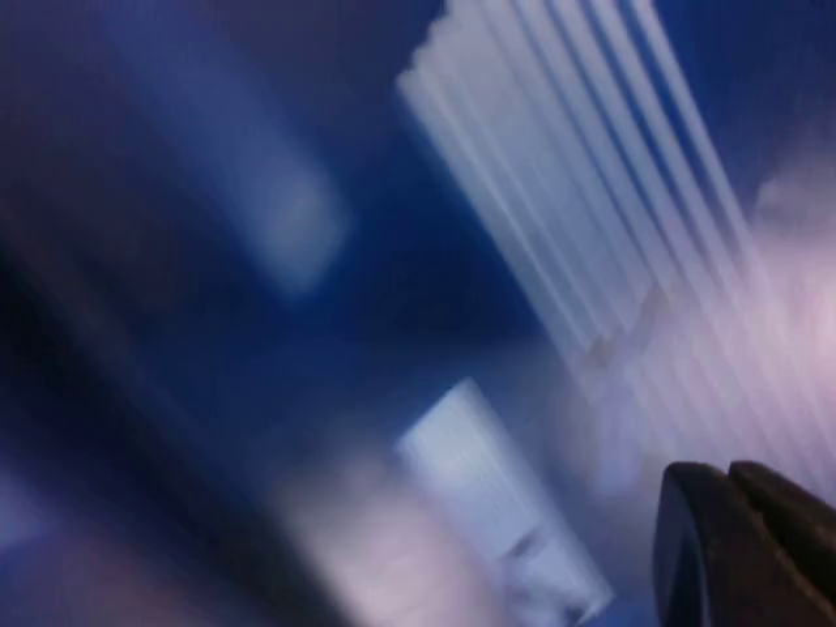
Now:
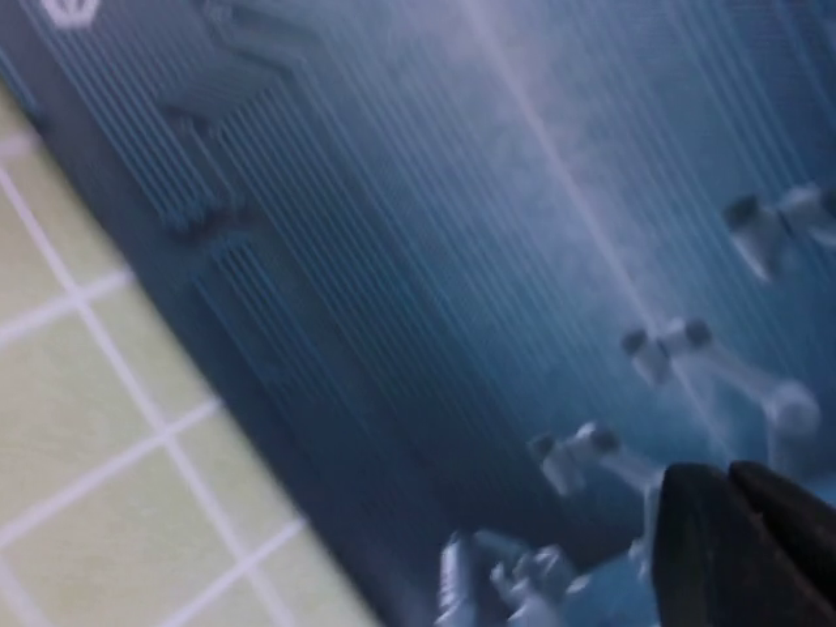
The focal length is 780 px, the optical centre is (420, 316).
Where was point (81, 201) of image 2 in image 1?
out of view
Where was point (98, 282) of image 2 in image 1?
out of view
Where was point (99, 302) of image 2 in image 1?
out of view
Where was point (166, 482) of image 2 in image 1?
out of view
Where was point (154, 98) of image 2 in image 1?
out of view
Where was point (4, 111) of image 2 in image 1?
out of view
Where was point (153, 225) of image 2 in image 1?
out of view
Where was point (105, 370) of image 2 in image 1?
out of view
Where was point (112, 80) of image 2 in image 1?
out of view
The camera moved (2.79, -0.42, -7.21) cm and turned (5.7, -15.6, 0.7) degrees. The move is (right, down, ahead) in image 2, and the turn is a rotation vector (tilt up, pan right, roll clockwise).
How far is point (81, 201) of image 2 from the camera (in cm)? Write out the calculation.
Match in image 1: out of view, so can't triangulate
Estimated depth ~ 22.3 cm
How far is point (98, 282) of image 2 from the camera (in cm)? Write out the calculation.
Match in image 1: out of view, so can't triangulate
Estimated depth ~ 22.2 cm
